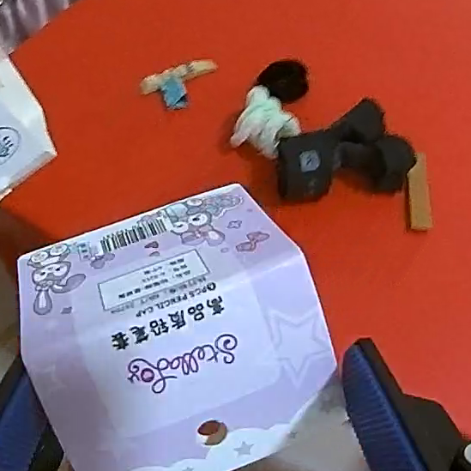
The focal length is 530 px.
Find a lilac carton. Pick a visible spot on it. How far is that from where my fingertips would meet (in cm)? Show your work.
Where the fingertips would meet: at (196, 365), depth ≈ 12.9 cm
Lilac carton: at (177, 346), depth ≈ 10.8 cm
Forward = object depth − fingertip depth = 10.8 − 12.9 = -2.1 cm
Right of the fingertips ≈ -0.4 cm
Down from the fingertips ≈ -1.0 cm
Distance = √(forward² + right² + down²) = √((-2.1)² + (-0.4)² + (-1.0)²) = 2.4 cm
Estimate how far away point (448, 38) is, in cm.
39.3
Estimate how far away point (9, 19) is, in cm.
50.3
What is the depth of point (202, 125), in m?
0.35
